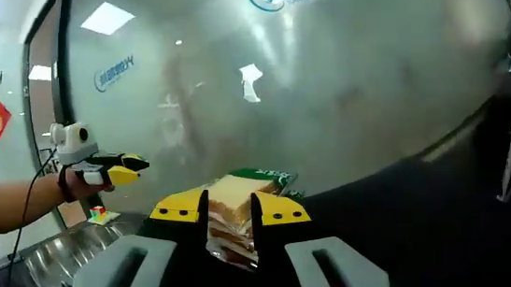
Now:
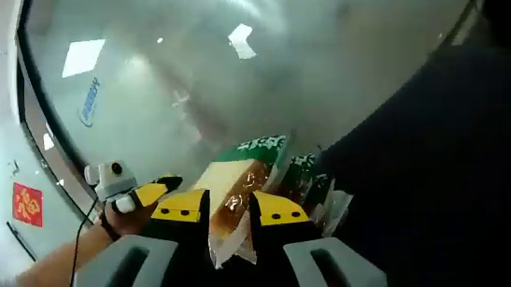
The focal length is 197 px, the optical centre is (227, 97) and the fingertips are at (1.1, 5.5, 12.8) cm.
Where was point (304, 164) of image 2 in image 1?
[295, 195]
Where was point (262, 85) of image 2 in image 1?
[252, 123]
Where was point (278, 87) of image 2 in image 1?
[265, 131]
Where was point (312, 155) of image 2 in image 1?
[300, 192]
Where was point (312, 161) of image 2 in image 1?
[299, 196]
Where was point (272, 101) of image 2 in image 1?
[255, 141]
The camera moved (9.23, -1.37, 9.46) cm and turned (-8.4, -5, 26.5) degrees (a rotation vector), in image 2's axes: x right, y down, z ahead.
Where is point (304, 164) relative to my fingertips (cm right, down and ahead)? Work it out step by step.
In image 1: (295, 195)
Lens distortion: too large to triangulate
Estimated depth: about 15.3 cm
Right of the camera: about 6.5 cm
Down from the camera: about 5.7 cm
Offset = (right, down, depth) - fingertips = (6.5, 5.7, 15.3) - (1.1, 5.5, 12.8) = (5.4, 0.2, 2.5) cm
Between the fingers? no
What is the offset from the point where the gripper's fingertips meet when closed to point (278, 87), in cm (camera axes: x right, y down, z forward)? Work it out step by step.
In image 1: (265, 131)
Lens distortion: small
Corrected for the turn = (265, 131) rotated by (8.4, 5, -26.5) degrees = (287, 79)
Disparity in x = 287 - 278 = 9 px, too small to triangulate
Estimated depth: about 37.1 cm
Right of the camera: about 9.8 cm
Down from the camera: about -2.0 cm
Offset = (right, down, depth) - fingertips = (9.8, -2.0, 37.1) - (1.1, 5.5, 12.8) = (8.7, -7.5, 24.3) cm
Between the fingers? no
